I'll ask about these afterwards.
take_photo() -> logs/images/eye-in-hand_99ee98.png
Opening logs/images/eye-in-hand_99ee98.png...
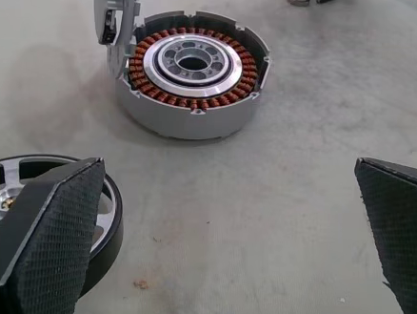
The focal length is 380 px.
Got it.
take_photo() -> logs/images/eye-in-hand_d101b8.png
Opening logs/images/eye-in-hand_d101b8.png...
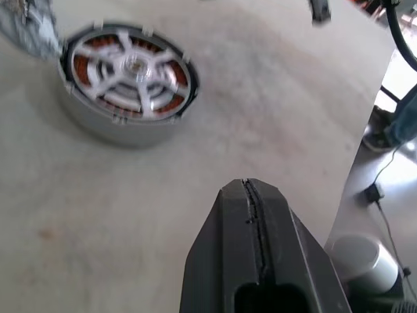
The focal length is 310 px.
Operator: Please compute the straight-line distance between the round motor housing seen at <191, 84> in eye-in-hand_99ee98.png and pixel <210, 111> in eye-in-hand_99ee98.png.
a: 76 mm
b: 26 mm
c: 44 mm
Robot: b: 26 mm
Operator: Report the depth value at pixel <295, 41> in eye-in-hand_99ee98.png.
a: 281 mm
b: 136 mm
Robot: a: 281 mm
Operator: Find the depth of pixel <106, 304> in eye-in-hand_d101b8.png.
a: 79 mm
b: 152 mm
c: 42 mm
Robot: b: 152 mm
